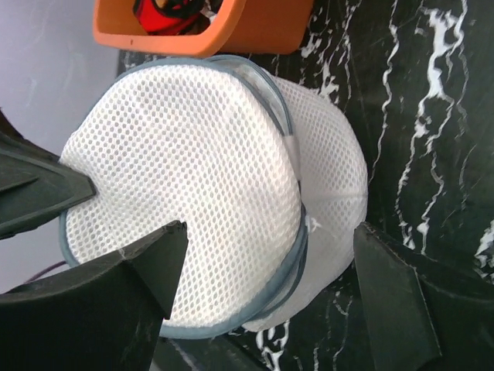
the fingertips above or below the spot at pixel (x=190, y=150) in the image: below
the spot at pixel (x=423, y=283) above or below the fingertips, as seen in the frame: below
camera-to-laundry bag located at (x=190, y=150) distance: 196 mm
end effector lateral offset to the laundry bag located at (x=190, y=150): left: 47 mm
